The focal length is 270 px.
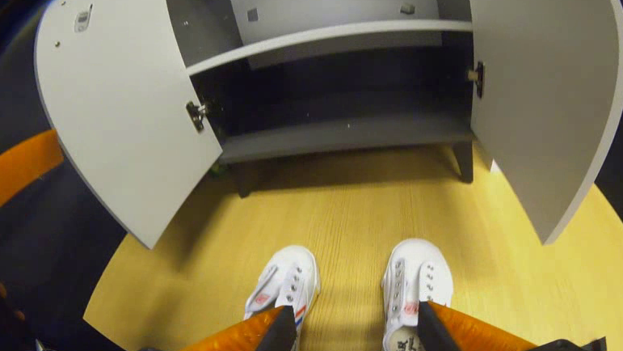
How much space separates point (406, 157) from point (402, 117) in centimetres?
12.8

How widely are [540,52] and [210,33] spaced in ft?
1.86

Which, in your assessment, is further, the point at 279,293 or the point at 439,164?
the point at 439,164

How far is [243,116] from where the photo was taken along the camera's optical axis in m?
0.59

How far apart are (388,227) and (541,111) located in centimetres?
30.5

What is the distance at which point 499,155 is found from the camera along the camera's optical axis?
26.2 cm

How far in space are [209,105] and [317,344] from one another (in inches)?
18.68

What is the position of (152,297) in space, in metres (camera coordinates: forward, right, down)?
(0.385, -0.332, 0.258)

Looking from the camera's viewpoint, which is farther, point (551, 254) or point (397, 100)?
point (397, 100)

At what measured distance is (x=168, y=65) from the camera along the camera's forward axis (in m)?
0.33

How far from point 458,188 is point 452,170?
0.06 meters

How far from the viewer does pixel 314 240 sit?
41.5cm

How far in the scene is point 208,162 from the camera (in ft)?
1.42

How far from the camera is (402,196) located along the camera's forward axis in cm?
44.6

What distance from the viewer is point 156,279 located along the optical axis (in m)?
0.42

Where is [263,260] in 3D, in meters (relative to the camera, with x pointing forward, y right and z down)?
(0.406, -0.085, 0.158)

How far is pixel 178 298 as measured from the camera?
1.232ft

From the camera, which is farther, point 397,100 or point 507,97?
point 397,100

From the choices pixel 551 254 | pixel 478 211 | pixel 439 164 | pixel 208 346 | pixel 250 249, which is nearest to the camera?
pixel 208 346

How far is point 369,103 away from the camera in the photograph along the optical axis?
529 millimetres

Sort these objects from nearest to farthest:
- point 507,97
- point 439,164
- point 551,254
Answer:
point 507,97, point 551,254, point 439,164

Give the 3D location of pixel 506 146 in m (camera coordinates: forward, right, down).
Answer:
(0.241, 0.228, -0.045)

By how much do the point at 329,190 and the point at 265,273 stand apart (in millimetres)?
238
